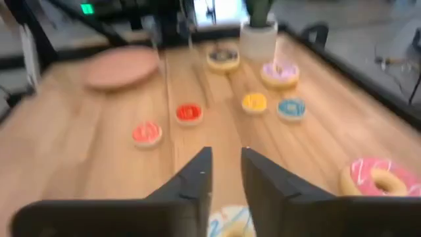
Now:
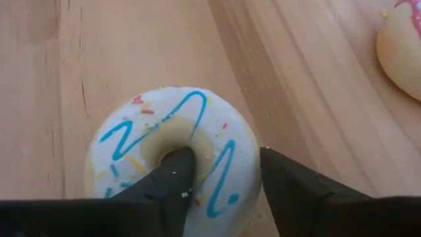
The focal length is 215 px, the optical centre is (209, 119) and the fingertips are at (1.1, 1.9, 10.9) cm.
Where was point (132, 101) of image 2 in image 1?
[219, 212]
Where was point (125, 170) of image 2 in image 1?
out of view
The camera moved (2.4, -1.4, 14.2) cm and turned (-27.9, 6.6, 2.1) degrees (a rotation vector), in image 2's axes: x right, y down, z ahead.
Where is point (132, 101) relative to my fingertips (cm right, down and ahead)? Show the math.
Same point in image 1: (219, 212)
Lens distortion: small
With the camera's turn undone = (219, 212) rotated by (27.9, -6.6, -2.1) degrees = (195, 102)
Disparity in x = 195 - 132 = 63 px
Pixels from centre = 195 - 209 = -14 px
Depth = (focal length · move right - pixels from centre · move ahead) / disparity = (215 · 2.4 - (-14) · 14.2) / 63 = (516 - (-198.8)) / 63 = 714.8 / 63 = 11.3 cm
Right of the camera = (x - centre x) · depth / focal length = (132 - 209) · 11.3 / 215 = -4.0 cm
Down from the camera = (y - centre y) · depth / focal length = (101 - 119) · 11.3 / 215 = -0.9 cm
Offset = (right, down, depth) - fingertips = (-4.0, -0.9, 11.3) - (1.1, 1.9, 10.9) = (-5.1, -2.8, 0.4) cm
Between the fingers? no
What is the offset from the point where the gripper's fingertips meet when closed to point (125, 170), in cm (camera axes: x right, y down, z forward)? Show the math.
Same point in image 1: out of view, so can't triangulate
Estimated depth ≈ 9.5 cm
Right of the camera = (x - centre x) · depth / focal length = (125 - 209) · 9.5 / 215 = -3.7 cm
Down from the camera = (y - centre y) · depth / focal length = (170 - 119) · 9.5 / 215 = 2.3 cm
Offset = (right, down, depth) - fingertips = (-3.7, 2.3, 9.5) - (1.1, 1.9, 10.9) = (-4.8, 0.4, -1.4) cm
Between the fingers? maybe
